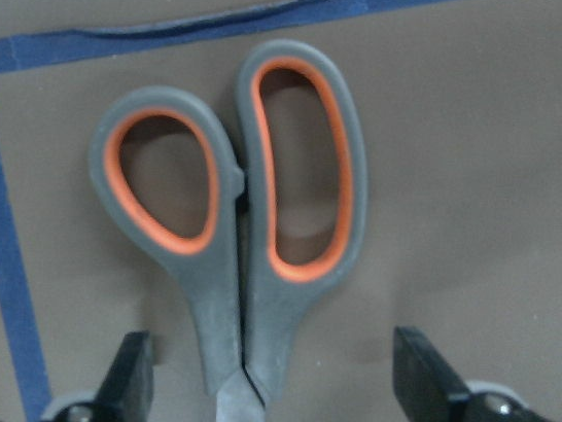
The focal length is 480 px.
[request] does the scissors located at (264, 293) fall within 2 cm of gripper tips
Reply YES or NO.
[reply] NO
